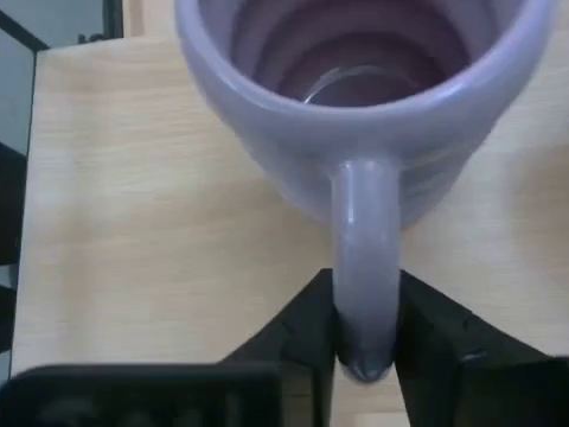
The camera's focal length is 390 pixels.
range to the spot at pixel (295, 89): 155mm.
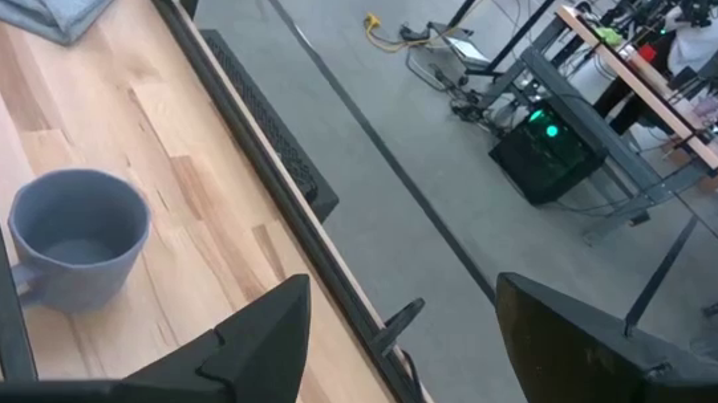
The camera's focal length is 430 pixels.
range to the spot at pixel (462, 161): 2520mm.
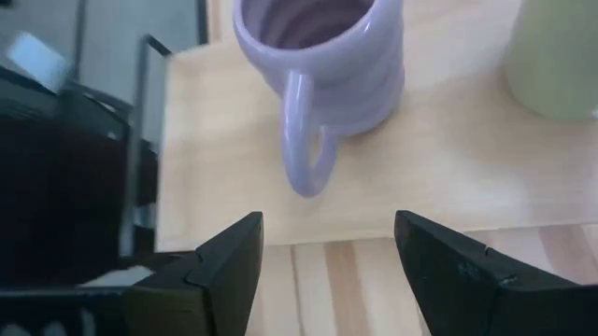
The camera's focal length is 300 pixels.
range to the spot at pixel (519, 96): 196mm.
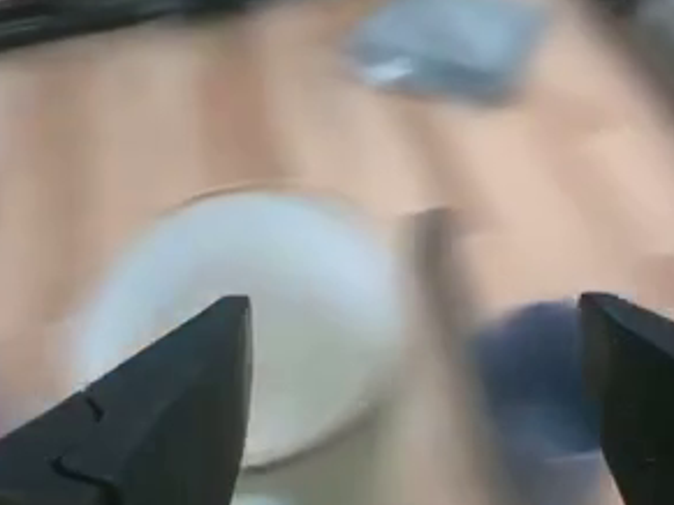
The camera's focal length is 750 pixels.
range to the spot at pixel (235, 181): 612mm.
